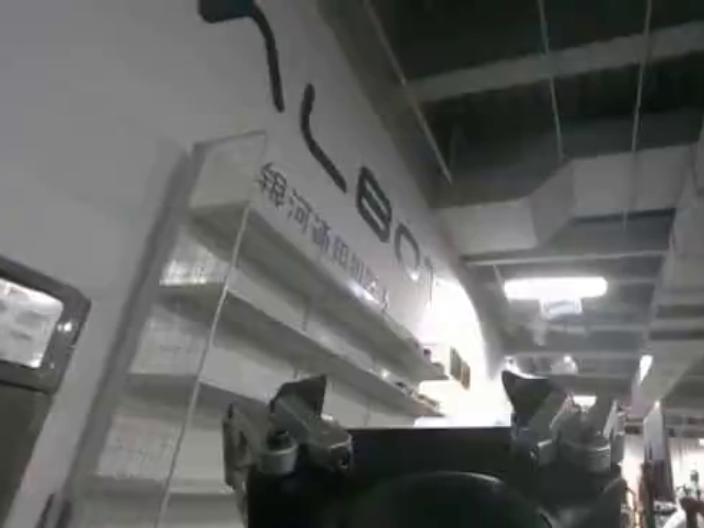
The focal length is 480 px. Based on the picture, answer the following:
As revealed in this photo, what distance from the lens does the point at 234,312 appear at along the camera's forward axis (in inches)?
78.00

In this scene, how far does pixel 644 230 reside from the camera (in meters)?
5.17

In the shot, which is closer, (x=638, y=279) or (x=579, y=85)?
(x=579, y=85)

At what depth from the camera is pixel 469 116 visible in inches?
186.93

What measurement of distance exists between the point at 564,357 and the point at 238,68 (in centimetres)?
727.1

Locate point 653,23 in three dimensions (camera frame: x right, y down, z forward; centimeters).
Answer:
(220.5, -176.2, 328.9)

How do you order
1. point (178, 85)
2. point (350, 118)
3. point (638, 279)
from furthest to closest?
point (638, 279) → point (350, 118) → point (178, 85)

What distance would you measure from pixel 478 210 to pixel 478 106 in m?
1.04

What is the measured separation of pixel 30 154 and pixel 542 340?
25.300 ft

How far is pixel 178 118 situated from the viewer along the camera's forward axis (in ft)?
6.64

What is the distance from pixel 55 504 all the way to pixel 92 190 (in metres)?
0.98

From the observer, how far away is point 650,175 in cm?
440.9

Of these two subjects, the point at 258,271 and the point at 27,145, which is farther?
the point at 258,271

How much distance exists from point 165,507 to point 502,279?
5715 mm

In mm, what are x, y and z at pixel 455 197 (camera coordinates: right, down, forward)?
(1109, -711, 5018)

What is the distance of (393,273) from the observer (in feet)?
13.21

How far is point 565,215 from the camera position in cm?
525.7

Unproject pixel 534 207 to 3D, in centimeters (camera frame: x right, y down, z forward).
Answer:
(188.5, -58.6, 476.6)

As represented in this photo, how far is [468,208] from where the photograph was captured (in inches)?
195.05

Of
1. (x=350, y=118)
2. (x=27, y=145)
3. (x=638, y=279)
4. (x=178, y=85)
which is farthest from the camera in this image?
(x=638, y=279)

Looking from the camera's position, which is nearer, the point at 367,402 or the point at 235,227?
the point at 235,227

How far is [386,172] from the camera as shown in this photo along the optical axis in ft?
13.28

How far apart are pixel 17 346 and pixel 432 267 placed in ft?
14.95
